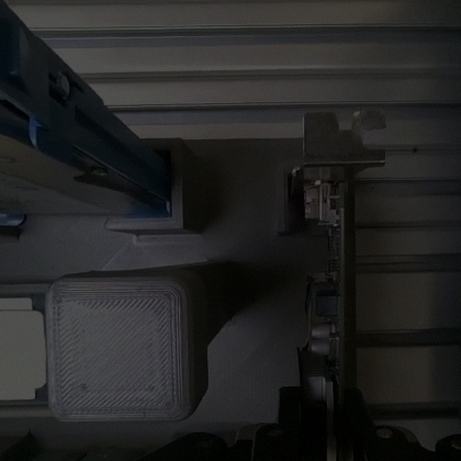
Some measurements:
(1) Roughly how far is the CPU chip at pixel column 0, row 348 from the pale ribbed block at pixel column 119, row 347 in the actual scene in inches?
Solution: 6.6
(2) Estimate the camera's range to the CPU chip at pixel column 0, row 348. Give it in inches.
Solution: 8.1
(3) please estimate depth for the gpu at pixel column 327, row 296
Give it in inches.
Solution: 5.9
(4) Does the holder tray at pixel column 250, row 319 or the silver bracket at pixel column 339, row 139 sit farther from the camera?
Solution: holder tray
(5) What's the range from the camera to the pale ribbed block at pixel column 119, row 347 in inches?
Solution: 3.1
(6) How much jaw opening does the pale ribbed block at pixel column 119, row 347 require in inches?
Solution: 1.2
